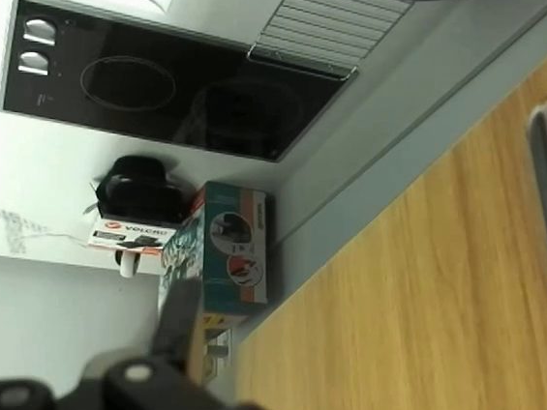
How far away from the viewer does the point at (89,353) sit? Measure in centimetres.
about 176.1 centimetres
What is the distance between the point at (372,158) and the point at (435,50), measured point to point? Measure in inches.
about 7.8 inches
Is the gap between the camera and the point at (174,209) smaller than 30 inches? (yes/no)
no
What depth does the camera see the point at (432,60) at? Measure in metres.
about 1.023 metres
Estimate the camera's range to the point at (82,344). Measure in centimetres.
about 176.3 centimetres
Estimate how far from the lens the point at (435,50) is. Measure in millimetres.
about 1020 millimetres
